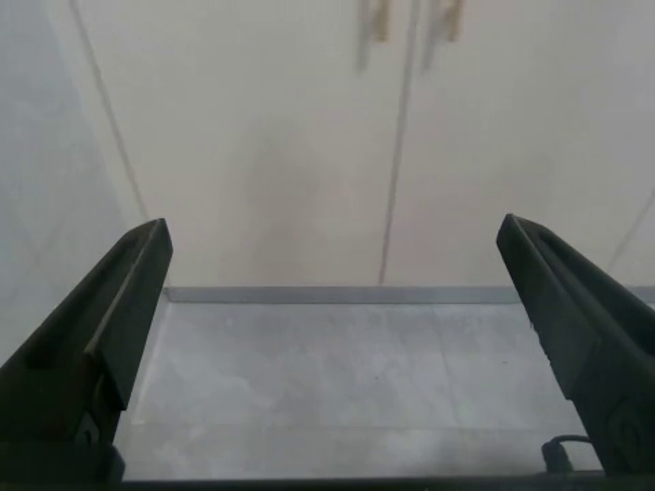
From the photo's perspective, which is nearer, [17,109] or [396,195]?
[17,109]

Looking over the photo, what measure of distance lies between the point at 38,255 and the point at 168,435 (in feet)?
1.317

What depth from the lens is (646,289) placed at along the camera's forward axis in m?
0.904

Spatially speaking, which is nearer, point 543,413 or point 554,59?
point 554,59

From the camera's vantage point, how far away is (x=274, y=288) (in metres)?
0.928

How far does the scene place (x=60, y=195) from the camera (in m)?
0.560

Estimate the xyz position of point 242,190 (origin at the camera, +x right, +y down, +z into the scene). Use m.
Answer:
(-0.136, -0.087, 0.690)

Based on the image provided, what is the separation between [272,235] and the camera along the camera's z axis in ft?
2.479

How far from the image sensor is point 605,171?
2.255 ft

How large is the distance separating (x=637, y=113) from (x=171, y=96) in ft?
2.093

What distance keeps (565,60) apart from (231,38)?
0.421 metres

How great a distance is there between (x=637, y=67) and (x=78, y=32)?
70.8 centimetres

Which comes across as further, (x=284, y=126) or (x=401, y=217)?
(x=401, y=217)

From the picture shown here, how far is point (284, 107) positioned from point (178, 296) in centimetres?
52.7

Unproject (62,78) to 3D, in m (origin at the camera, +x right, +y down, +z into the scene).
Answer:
(-0.347, -0.218, 0.556)

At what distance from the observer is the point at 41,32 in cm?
51.7

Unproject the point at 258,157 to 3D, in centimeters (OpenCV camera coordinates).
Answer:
(-10.4, -13.0, 65.1)

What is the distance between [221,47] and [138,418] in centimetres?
63.5

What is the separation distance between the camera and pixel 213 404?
791mm

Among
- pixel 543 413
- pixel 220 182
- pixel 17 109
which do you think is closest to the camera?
pixel 17 109

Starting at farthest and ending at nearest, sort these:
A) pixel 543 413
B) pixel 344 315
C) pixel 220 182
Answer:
pixel 344 315, pixel 543 413, pixel 220 182

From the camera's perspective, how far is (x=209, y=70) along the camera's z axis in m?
0.563

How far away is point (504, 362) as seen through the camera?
0.869 meters
